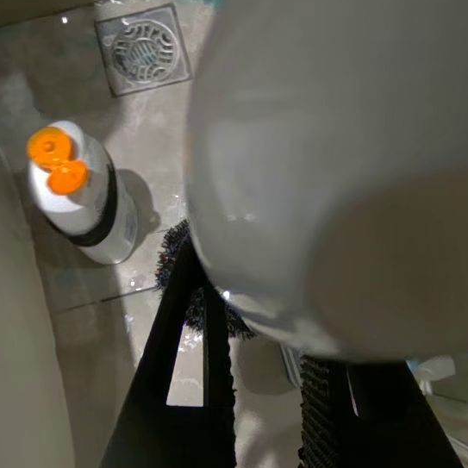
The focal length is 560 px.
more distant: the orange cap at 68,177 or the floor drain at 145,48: floor drain
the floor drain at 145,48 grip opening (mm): 97
